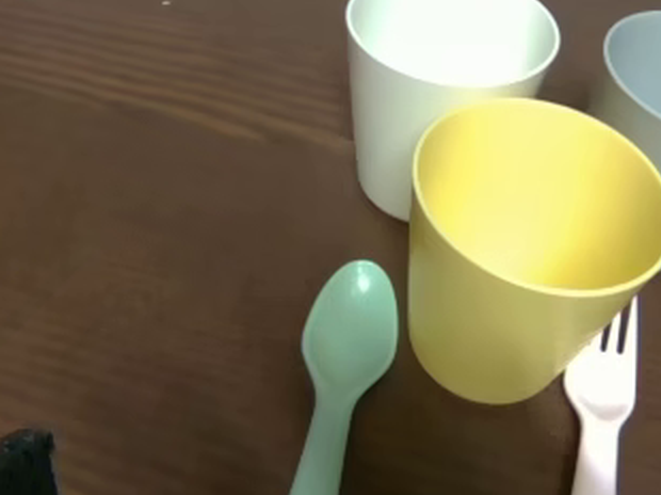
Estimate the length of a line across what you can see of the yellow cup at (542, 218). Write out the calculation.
True size ~ 9.4 cm
Endpoints: (538, 390), (546, 102)
Apparent size = sqrt((546 - 538)**2 + (390 - 102)**2) = 288 px
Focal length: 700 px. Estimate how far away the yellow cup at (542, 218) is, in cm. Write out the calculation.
Distance from the camera = focal length * true size / apparent size = 700 * 9.4 / 288 = 22.8 cm
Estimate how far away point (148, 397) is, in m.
0.231
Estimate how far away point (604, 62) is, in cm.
24.0
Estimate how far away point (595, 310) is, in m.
0.180
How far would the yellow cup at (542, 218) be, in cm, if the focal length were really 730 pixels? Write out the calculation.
Distance from the camera = focal length * true size / apparent size = 730 * 9.4 / 288 = 23.8 cm
